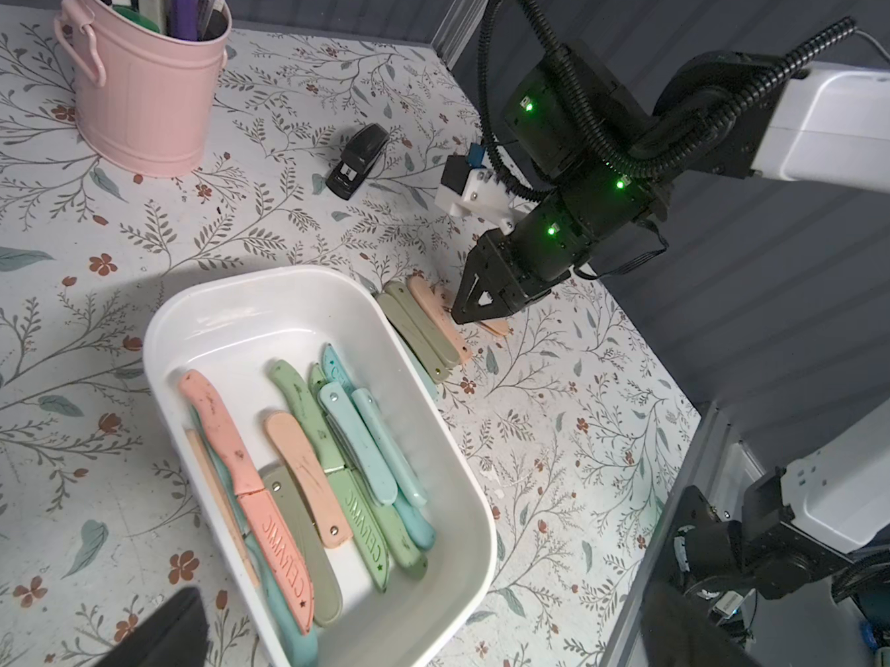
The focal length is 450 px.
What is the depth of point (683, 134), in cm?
28.1
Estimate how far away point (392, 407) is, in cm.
35.7
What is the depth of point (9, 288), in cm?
27.6
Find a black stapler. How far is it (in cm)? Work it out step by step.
Pixel: (356, 159)
Edge pixels: (335, 194), (379, 125)
Apparent size = sqrt((379 - 335)^2 + (194 - 125)^2) = 82 px
Real size: about 8.9 cm
Depth = focal length * real size / apparent size = 450 * 8.9 / 82 = 48.8 cm
